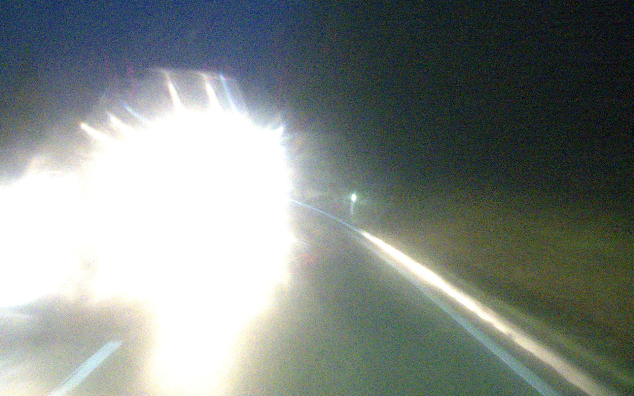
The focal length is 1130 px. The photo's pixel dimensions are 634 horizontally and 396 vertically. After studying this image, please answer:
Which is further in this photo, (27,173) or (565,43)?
(565,43)

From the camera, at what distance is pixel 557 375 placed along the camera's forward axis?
8.86 meters

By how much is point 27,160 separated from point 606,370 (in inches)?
250

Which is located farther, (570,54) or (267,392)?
(570,54)

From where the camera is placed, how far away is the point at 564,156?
2861cm

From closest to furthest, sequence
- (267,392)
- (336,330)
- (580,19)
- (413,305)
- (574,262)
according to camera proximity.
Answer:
(267,392) < (336,330) < (413,305) < (574,262) < (580,19)

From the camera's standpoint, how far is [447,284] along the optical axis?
645 inches

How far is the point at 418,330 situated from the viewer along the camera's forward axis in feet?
38.1

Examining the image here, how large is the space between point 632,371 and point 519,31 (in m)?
29.8

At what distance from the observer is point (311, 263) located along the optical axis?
19.5 m

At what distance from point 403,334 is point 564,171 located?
17483 mm

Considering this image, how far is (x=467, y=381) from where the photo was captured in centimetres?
868

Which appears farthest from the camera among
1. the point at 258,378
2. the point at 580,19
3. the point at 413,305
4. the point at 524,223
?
the point at 580,19

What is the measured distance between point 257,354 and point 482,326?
302 cm

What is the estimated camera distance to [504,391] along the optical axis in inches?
327

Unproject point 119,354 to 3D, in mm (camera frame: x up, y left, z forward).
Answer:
(-1369, 1680, 9703)

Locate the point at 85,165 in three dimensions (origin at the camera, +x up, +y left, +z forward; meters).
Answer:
(0.30, 2.45, 12.06)

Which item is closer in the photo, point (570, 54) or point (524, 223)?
point (524, 223)

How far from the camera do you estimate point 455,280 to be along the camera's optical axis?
53.0ft

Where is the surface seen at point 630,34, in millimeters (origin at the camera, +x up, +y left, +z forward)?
(3509, -7000, 25089)

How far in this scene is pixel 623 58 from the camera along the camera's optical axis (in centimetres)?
2462

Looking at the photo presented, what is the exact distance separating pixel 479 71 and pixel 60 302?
116 feet

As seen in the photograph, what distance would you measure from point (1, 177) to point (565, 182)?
17.5 metres
